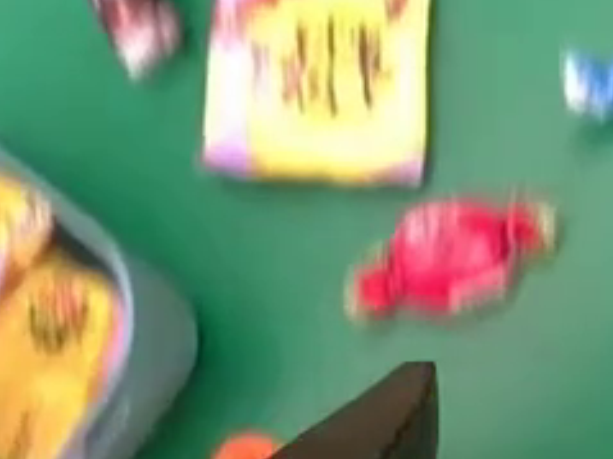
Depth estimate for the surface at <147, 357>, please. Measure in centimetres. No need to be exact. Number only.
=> 25
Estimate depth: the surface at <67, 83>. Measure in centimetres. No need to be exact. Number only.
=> 33
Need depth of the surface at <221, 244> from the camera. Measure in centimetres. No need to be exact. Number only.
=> 30
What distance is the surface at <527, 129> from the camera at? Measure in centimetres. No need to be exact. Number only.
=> 27
